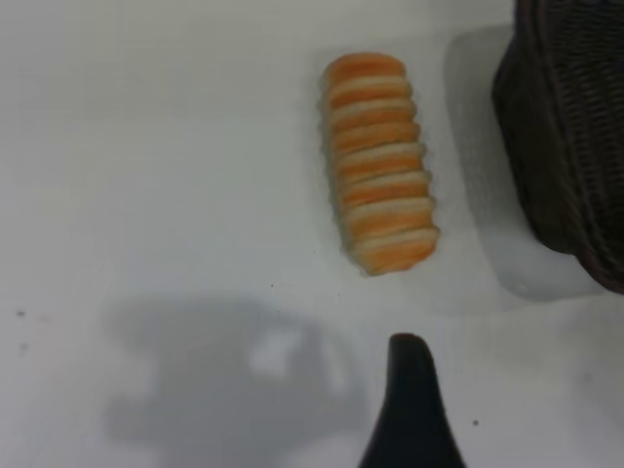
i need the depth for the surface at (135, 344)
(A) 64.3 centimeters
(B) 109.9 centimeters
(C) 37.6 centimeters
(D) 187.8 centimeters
C
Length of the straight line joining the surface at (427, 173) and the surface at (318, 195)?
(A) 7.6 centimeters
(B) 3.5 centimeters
A
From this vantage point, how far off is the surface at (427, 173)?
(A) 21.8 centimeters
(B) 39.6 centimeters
B
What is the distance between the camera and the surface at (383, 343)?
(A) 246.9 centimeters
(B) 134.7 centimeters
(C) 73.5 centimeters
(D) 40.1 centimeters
D
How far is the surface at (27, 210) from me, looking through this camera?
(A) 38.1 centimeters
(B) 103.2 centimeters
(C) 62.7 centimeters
A
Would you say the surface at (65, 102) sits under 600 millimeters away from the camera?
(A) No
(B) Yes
B
